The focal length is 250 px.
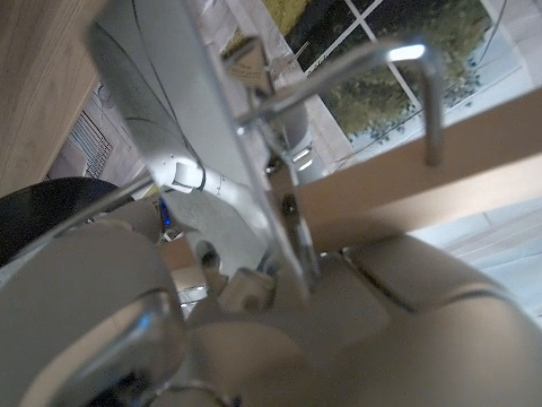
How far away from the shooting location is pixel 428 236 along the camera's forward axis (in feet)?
1.241

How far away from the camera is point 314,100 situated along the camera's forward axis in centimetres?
33.6

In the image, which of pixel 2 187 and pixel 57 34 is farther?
pixel 2 187

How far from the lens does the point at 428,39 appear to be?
27.9cm

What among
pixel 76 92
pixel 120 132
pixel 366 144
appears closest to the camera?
pixel 366 144

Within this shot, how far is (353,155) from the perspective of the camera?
1.114 feet

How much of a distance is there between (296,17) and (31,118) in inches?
19.60

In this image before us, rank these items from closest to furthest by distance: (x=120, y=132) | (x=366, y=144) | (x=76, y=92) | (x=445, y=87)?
(x=445, y=87)
(x=366, y=144)
(x=76, y=92)
(x=120, y=132)

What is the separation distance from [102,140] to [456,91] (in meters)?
0.642

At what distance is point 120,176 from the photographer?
0.572 meters

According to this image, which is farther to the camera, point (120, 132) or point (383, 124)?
point (120, 132)

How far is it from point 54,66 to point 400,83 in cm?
50.5

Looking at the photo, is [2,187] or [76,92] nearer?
[76,92]

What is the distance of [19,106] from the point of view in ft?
1.251

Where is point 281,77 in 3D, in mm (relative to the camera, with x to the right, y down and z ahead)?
(12, -157, 351)

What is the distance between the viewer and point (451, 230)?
0.369 m

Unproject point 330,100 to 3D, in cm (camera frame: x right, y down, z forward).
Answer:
(7.1, -11.8, 32.9)

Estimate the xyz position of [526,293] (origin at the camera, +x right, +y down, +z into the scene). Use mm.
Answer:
(329, 109, 380)

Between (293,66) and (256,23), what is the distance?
0.083 m

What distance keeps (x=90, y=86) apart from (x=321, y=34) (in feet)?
1.479

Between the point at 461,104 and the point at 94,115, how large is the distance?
648 millimetres

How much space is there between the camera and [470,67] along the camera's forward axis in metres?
0.278

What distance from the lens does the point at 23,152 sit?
47.8 cm
